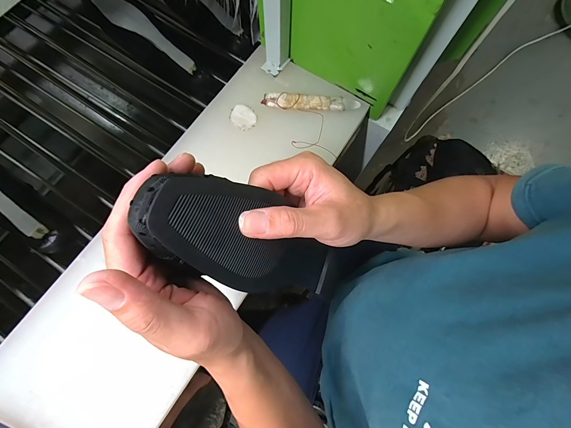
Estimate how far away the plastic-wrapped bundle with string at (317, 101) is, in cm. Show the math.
Opposite edges: (262, 98), (359, 107)
Actual size ≈ 16.8 cm
Size in pixels = √((359 - 262)² + (107 - 98)²) = 97 px
Focal length ≈ 280 px
Distance from the camera = focal length · actual size / size in pixels = 280 · 16.8 / 97 = 48.5 cm
